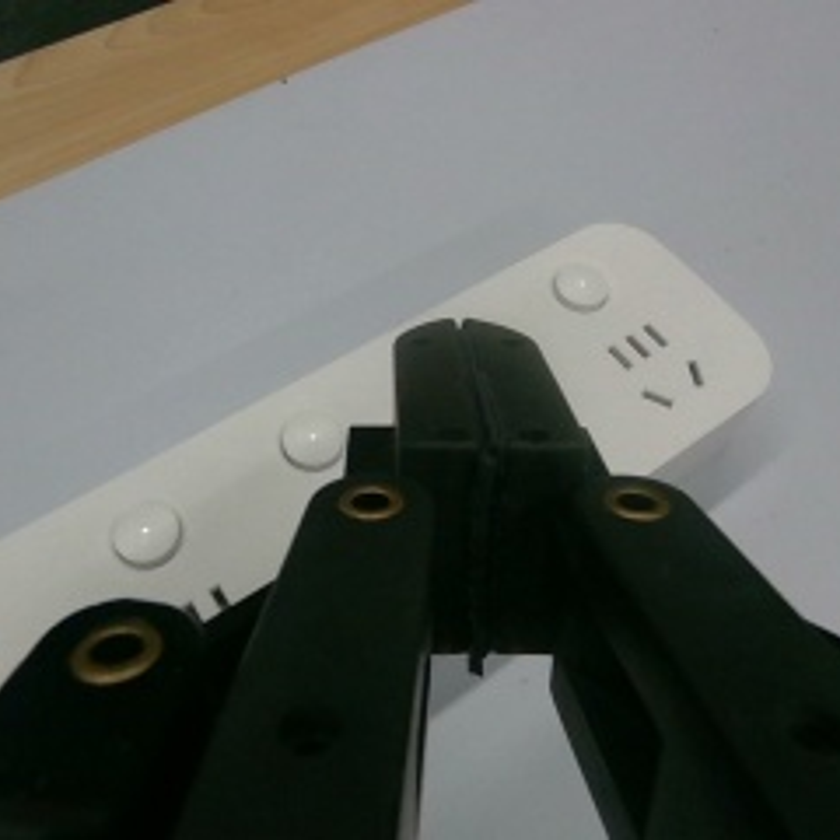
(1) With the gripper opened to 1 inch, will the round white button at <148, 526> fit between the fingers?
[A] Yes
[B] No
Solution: A
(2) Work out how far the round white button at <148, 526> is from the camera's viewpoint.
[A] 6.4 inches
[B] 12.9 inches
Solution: A
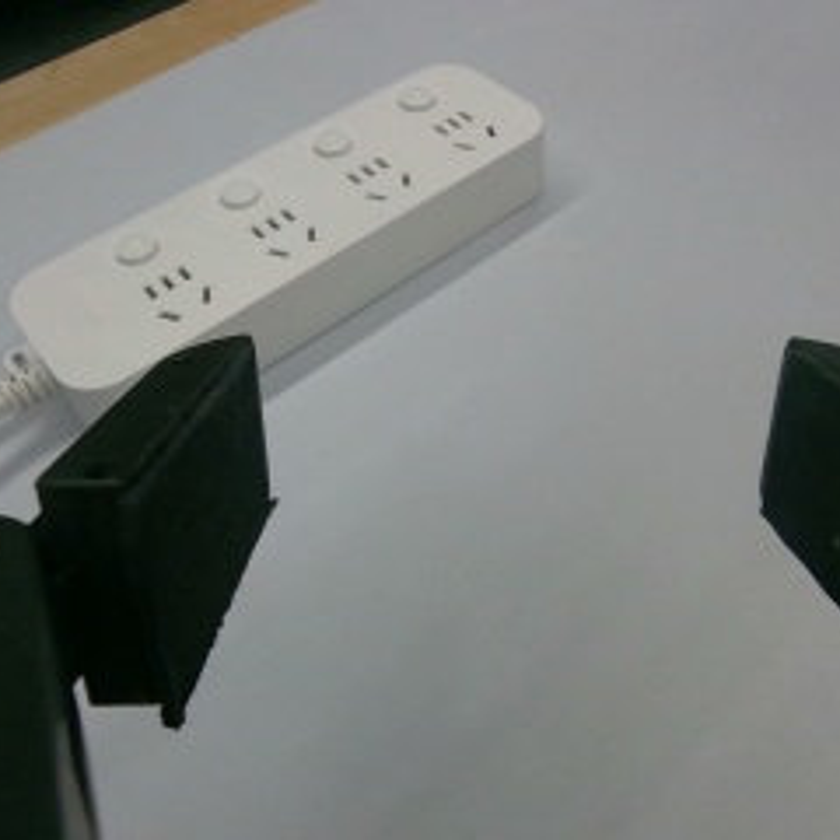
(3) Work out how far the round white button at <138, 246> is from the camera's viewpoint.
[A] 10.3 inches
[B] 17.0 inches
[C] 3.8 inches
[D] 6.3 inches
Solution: A
